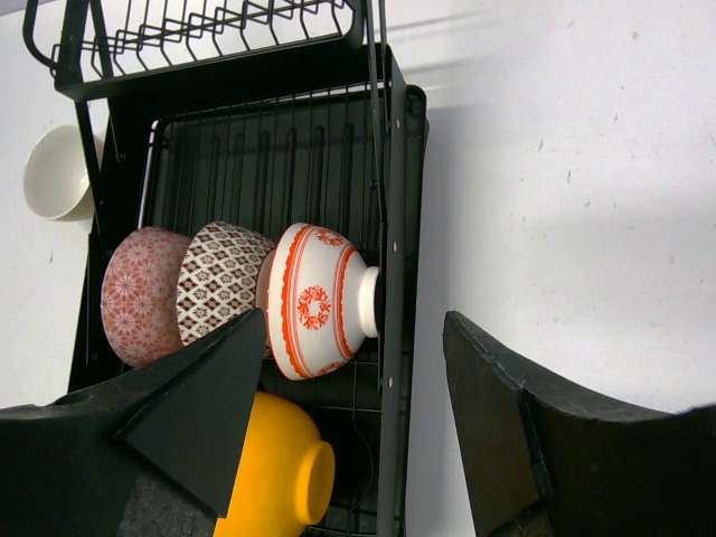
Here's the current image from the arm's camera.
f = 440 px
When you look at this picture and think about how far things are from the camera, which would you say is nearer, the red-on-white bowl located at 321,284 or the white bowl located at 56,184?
The red-on-white bowl
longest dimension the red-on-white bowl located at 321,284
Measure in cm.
10.0 centimeters
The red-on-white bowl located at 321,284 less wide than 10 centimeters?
Yes
